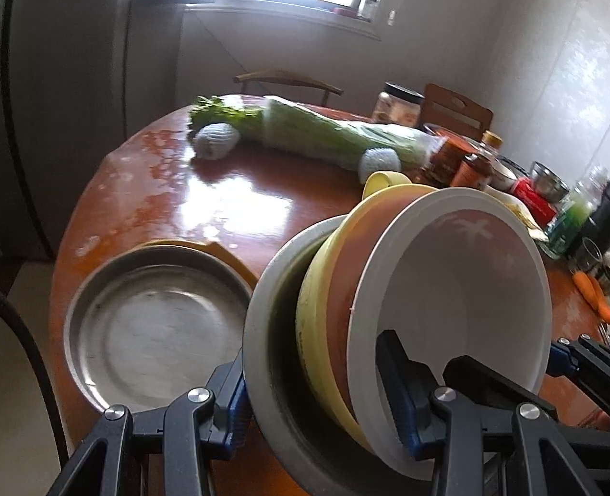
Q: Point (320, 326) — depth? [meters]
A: 0.082 m
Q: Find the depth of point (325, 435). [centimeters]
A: 8.3 cm
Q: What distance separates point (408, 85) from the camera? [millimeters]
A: 1298 mm
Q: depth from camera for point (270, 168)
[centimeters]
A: 42.5 cm
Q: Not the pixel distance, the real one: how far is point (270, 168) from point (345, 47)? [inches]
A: 44.7 in
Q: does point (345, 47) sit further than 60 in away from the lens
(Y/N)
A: N
